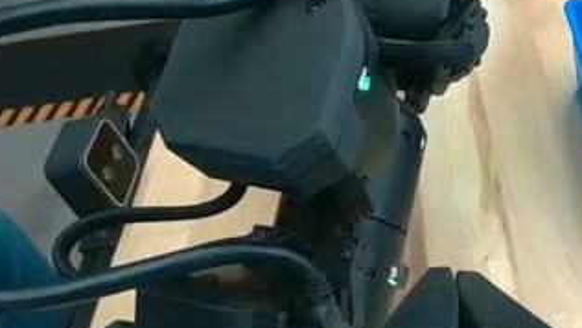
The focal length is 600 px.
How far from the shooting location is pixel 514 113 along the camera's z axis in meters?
0.38

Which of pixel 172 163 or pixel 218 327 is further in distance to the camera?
pixel 172 163

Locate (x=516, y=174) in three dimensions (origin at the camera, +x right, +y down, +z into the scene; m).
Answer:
(0.134, 0.006, 0.340)

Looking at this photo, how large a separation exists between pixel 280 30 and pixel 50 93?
1998mm

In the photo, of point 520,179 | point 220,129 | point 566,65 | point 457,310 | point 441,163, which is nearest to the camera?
point 457,310

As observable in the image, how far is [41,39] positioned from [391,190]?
2.26 metres

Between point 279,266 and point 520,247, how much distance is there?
17.3 centimetres

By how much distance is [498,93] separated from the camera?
393 mm

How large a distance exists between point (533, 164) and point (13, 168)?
171.1 cm

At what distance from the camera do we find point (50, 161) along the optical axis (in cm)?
36.9

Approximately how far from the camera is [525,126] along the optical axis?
0.37 meters

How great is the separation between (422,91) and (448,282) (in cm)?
17.0

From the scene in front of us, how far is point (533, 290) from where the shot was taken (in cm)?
28.6

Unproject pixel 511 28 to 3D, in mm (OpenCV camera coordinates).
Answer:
(168, -104, 441)

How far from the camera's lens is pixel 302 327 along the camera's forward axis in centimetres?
18.9

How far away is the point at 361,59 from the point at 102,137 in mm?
245

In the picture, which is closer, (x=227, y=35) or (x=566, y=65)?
(x=227, y=35)

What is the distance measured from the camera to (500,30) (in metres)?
0.44

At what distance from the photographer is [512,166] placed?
1.134 feet

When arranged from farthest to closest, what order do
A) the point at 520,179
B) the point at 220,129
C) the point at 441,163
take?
the point at 441,163, the point at 520,179, the point at 220,129

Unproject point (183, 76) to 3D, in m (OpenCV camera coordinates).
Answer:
(-0.028, -0.024, 0.176)

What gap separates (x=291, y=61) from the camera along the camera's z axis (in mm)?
167

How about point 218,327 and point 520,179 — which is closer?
point 218,327
